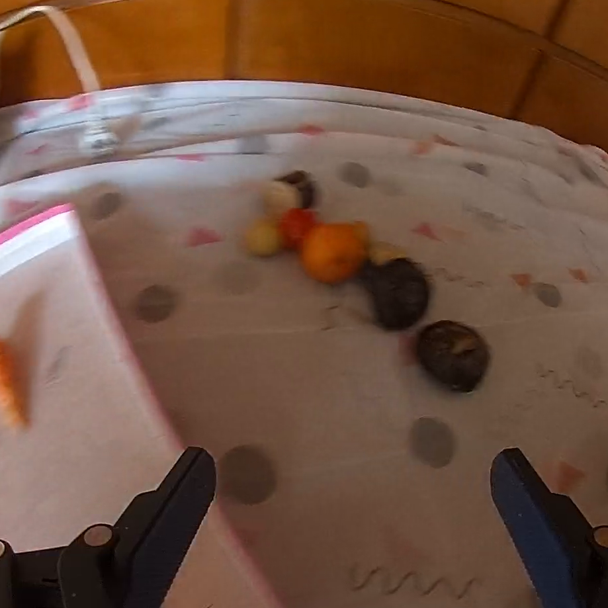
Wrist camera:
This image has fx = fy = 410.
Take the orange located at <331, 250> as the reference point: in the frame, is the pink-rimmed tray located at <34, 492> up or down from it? down
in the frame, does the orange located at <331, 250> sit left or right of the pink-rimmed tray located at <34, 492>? right
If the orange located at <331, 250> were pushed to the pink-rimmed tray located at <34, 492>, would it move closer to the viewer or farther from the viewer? closer
